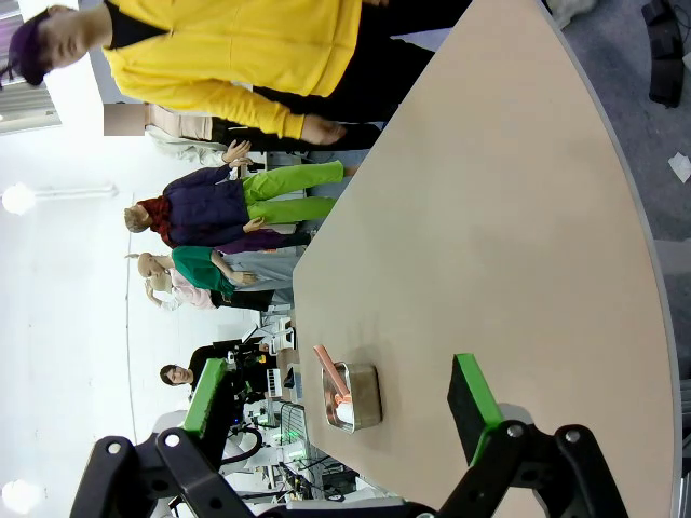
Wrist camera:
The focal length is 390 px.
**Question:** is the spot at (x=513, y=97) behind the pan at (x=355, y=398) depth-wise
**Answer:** no

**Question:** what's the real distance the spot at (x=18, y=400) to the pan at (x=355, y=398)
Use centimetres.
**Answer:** 506.2cm

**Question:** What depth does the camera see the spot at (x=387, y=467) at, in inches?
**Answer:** 24.8in

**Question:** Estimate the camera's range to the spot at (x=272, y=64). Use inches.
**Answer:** 31.7in

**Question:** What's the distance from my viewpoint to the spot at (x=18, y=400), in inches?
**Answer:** 132.4in

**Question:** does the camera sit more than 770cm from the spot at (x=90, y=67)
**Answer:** no

